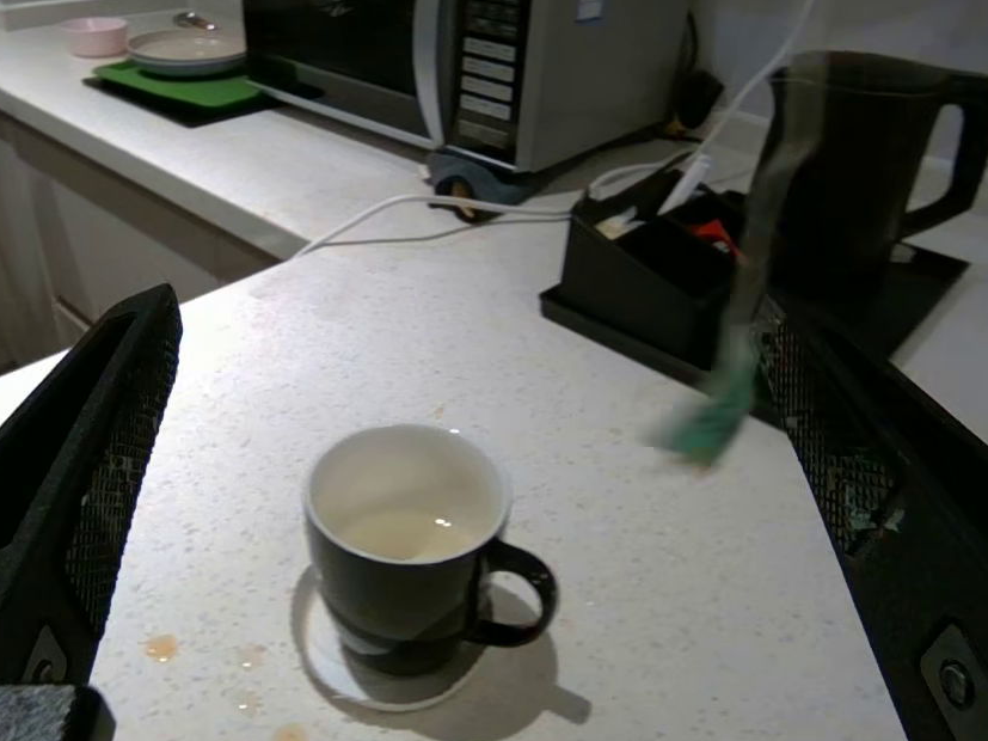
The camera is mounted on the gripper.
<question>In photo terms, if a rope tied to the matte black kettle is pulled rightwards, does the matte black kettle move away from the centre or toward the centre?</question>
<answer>away from the centre</answer>
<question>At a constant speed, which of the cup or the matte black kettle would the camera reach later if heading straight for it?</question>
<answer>the matte black kettle</answer>
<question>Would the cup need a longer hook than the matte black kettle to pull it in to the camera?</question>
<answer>no</answer>
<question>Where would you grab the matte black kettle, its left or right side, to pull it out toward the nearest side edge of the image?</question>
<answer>right</answer>
